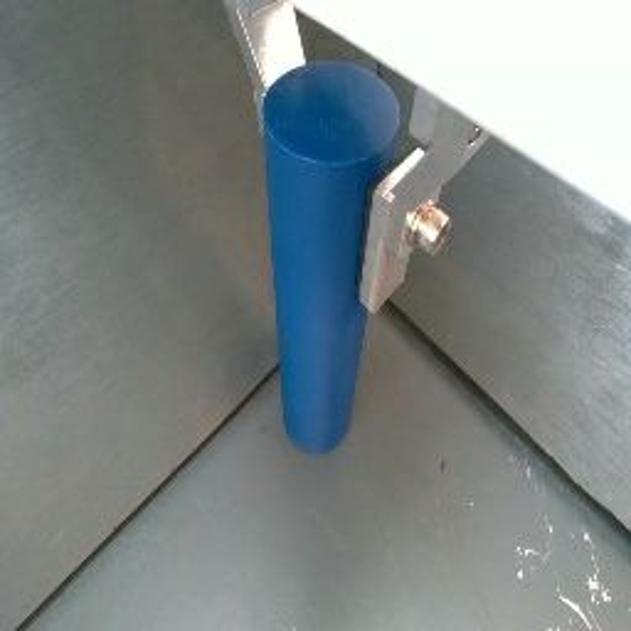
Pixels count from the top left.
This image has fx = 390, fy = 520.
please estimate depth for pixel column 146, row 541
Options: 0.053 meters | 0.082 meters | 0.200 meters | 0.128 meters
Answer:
0.200 meters
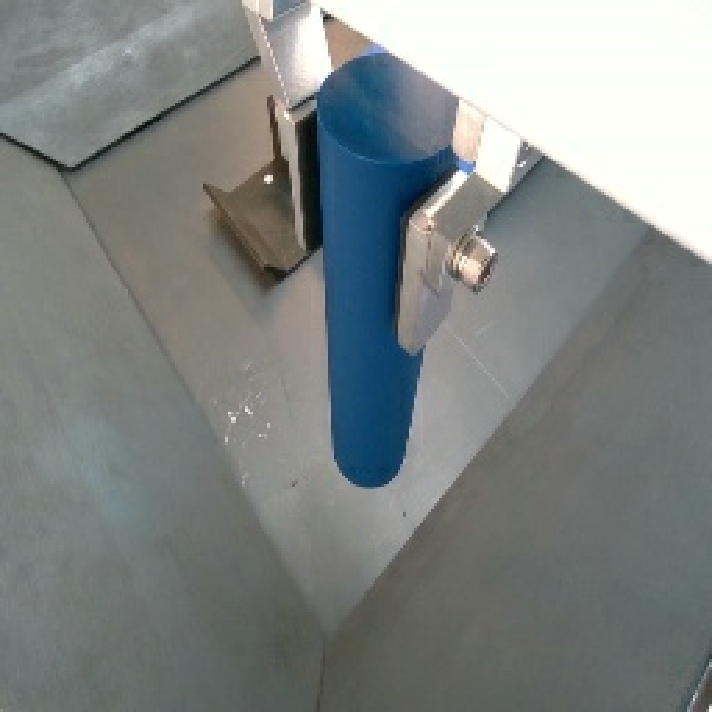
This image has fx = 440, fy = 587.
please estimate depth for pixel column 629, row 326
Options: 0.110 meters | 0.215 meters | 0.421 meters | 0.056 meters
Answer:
0.421 meters
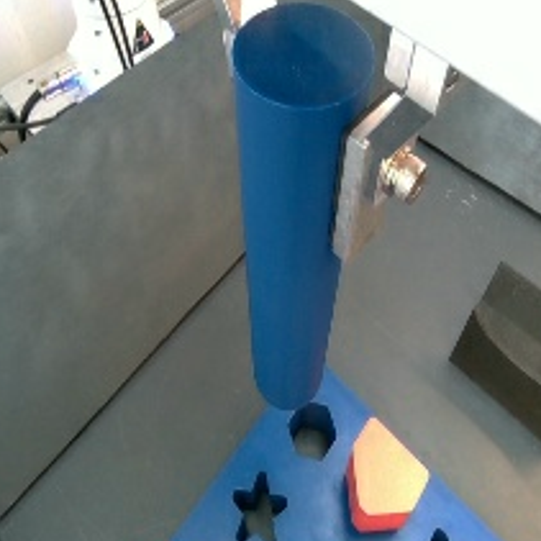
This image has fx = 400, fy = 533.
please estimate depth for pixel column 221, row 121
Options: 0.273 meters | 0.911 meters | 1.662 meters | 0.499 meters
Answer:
0.499 meters
